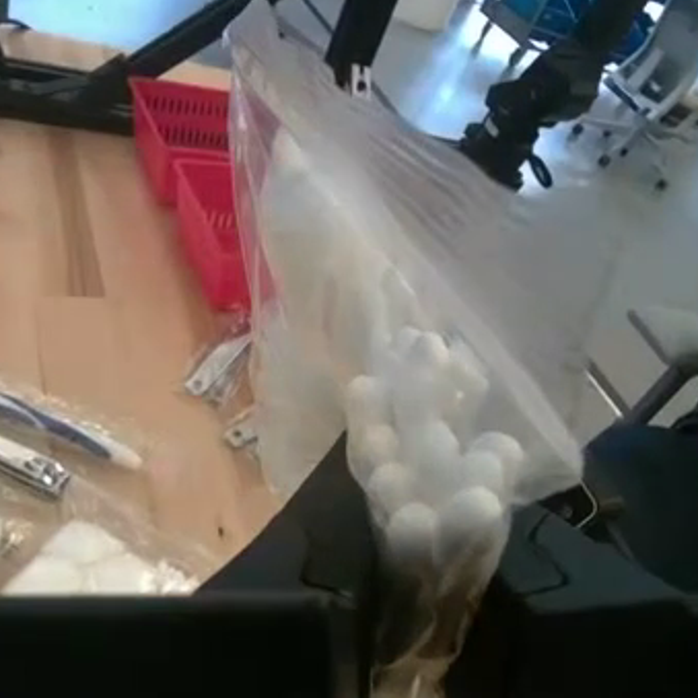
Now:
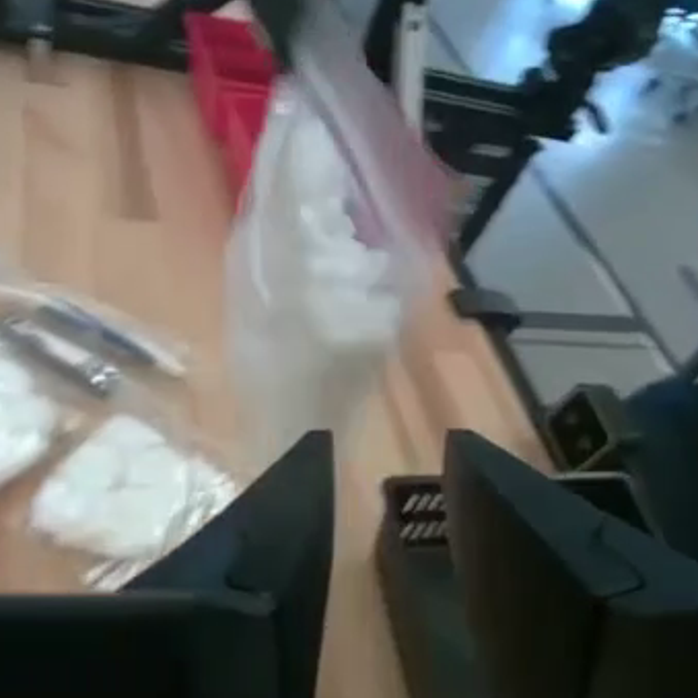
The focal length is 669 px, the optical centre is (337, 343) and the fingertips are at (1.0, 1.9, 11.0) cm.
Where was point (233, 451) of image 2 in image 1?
[200, 554]
